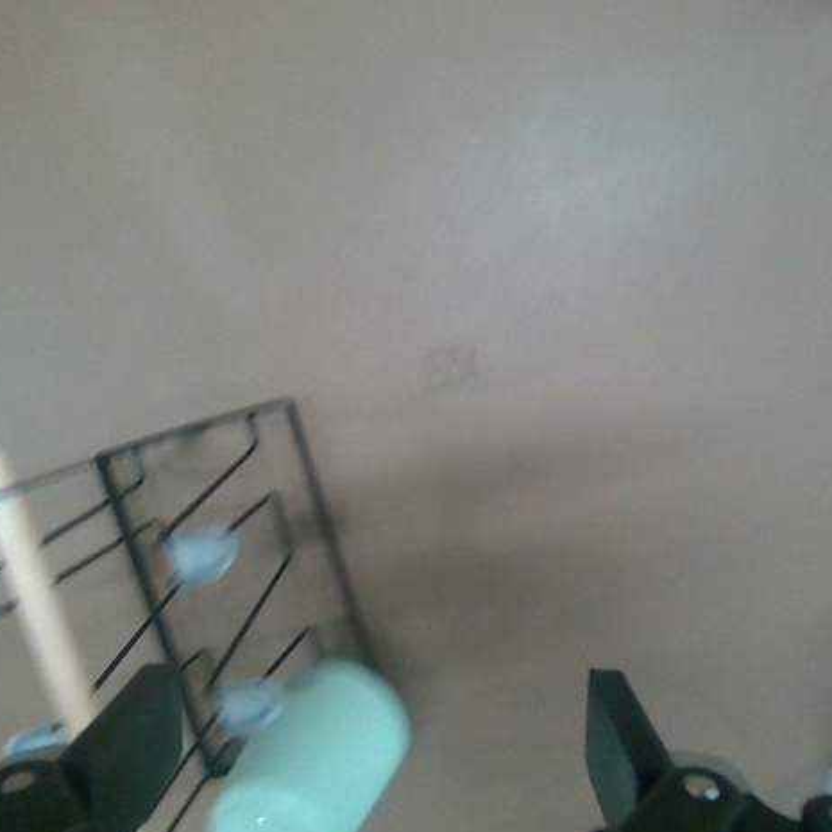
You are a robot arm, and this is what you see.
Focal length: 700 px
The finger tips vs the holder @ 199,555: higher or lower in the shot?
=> lower
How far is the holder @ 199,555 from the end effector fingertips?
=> 14cm
